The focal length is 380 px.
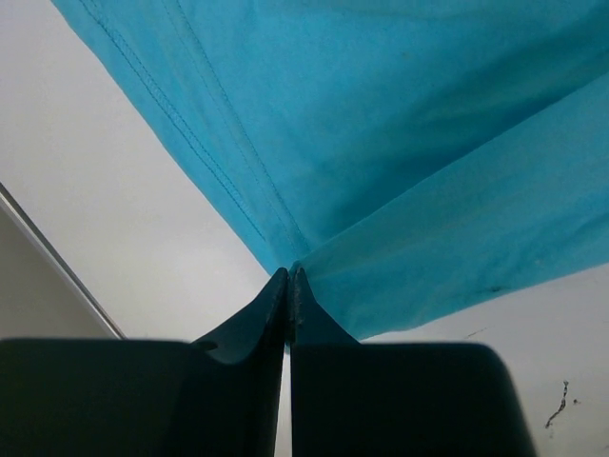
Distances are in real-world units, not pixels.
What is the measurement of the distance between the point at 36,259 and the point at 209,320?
0.158 meters

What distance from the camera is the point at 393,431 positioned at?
2.9cm

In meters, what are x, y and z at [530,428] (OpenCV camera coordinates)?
(0.132, 0.115, 0.215)

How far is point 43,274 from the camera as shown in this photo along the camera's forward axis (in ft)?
0.953

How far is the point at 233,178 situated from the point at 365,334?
105 mm

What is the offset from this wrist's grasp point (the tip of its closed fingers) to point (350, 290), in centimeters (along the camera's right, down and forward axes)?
(2.8, 1.1, 2.5)

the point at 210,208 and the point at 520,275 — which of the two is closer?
the point at 520,275

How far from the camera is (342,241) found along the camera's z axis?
0.156 m

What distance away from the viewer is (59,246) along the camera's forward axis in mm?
242

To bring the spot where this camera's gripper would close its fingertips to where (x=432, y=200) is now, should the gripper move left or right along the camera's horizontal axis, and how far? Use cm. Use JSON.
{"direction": "right", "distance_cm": 5.7}

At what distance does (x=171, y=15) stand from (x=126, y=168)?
0.082 m

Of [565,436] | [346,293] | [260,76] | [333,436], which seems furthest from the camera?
[565,436]

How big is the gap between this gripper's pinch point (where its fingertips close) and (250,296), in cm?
7.7

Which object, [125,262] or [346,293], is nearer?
[346,293]

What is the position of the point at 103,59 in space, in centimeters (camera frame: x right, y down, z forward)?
(-9.1, -7.8, 16.7)

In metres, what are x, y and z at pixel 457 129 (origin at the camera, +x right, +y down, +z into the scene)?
(0.059, -0.040, 0.143)

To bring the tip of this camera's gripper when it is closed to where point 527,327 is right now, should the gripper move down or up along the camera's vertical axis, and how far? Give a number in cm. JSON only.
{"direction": "down", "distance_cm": 3.0}

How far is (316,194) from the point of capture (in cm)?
17.2

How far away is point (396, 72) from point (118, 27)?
0.118 m

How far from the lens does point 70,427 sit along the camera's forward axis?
1.17 inches

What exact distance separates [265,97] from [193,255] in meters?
0.102

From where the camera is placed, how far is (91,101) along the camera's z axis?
0.589 feet

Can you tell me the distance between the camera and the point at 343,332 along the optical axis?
3.24 inches

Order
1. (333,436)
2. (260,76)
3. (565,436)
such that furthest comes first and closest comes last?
1. (565,436)
2. (260,76)
3. (333,436)

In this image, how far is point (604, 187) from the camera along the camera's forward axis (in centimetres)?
13.7

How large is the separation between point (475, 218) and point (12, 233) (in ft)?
0.996

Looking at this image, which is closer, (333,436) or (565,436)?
(333,436)
